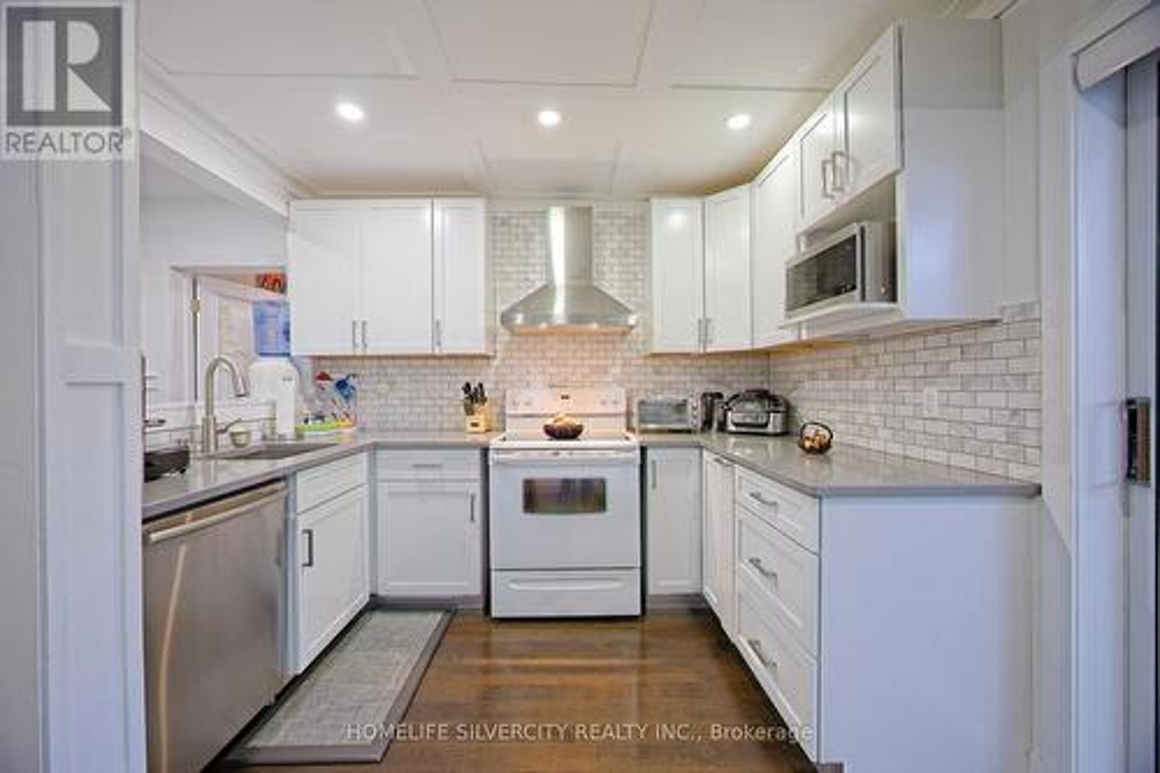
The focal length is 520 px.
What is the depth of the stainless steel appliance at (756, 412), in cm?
303.3
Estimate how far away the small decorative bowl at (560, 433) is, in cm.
288.9
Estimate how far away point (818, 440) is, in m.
2.221
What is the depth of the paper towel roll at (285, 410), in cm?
291.8
